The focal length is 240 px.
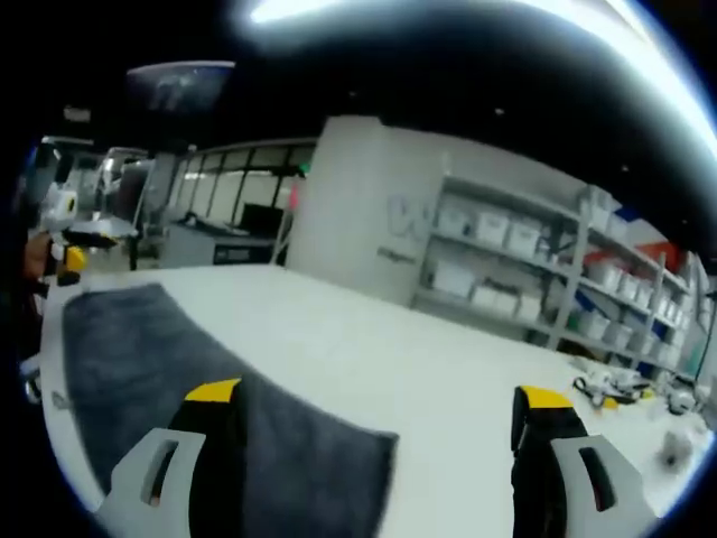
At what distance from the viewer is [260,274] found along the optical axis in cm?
95.8

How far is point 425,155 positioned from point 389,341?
8.620ft

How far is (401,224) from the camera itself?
8.868 ft

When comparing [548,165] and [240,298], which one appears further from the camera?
[548,165]

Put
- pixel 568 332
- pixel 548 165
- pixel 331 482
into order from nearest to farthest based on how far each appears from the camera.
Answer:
pixel 331 482 < pixel 568 332 < pixel 548 165

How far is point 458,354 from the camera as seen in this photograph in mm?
634

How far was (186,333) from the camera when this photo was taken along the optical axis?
0.336 meters

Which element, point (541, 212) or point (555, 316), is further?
point (555, 316)

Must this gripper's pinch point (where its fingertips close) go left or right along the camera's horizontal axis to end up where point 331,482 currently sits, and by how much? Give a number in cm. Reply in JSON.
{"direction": "left", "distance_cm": 5.5}

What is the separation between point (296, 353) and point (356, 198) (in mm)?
2638

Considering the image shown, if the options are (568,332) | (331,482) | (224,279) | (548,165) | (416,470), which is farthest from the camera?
(548,165)

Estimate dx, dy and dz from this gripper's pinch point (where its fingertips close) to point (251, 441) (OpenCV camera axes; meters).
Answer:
(-0.148, 0.123, 0.065)

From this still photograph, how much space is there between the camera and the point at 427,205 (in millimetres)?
2608

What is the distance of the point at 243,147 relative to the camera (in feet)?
12.105

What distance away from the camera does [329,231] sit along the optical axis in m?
2.912

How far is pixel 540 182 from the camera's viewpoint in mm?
2175

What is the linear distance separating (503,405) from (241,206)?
15.689 feet

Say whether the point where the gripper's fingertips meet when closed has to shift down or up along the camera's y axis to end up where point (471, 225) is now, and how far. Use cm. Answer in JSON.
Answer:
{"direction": "up", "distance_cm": 57.4}

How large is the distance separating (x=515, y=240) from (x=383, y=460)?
2076 mm

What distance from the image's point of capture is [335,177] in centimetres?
281.7

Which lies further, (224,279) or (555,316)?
(555,316)

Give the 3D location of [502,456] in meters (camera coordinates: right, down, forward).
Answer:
(0.188, 0.259, 0.237)

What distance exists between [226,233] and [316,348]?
2.315 meters

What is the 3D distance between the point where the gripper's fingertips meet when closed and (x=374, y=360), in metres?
0.383

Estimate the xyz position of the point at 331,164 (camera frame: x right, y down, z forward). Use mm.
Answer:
(-568, -1522, 2801)

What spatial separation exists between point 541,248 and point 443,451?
9.036 ft

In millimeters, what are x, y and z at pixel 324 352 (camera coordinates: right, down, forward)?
(-103, 148, 465)
